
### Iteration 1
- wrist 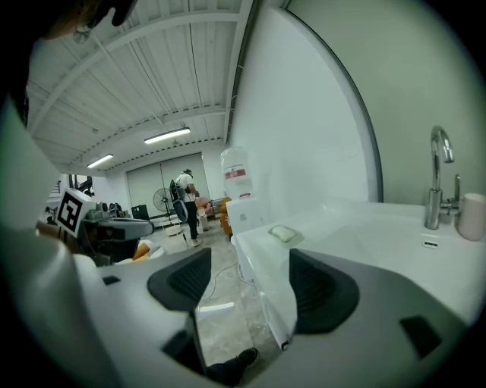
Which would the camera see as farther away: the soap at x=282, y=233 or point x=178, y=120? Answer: Point x=178, y=120 is the farther one.
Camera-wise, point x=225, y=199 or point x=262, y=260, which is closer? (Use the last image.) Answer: Point x=262, y=260 is the nearer one.

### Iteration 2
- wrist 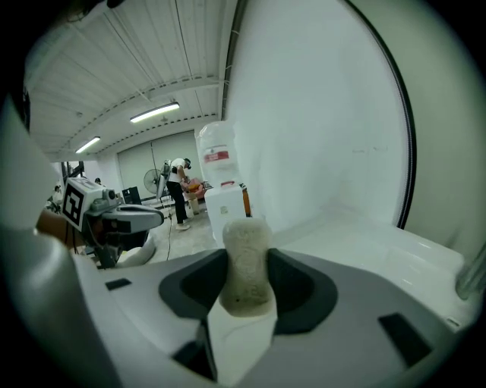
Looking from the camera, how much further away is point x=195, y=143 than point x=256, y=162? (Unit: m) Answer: Estimated 2.44 meters.
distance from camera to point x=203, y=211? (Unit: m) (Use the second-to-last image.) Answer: About 3.12 meters from the camera.
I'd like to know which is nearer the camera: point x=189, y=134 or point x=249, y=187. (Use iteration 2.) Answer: Should be point x=249, y=187.
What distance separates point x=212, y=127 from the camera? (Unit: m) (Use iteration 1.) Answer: Its depth is about 3.24 meters.
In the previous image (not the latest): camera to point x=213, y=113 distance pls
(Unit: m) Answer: Around 2.34 meters.
